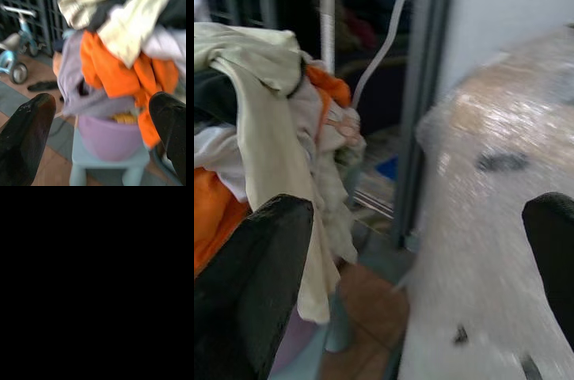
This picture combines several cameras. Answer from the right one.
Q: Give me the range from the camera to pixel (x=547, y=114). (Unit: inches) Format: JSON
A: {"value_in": 11.6}
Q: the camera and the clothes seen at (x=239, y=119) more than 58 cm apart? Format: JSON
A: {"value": false}
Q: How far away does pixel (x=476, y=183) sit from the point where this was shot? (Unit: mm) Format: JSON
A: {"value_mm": 353}
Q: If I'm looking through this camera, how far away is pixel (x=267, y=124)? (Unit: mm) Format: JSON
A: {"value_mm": 333}
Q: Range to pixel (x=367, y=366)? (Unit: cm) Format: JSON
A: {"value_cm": 89.3}
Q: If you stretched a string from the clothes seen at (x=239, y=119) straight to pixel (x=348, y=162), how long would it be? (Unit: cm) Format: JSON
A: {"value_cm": 21.6}
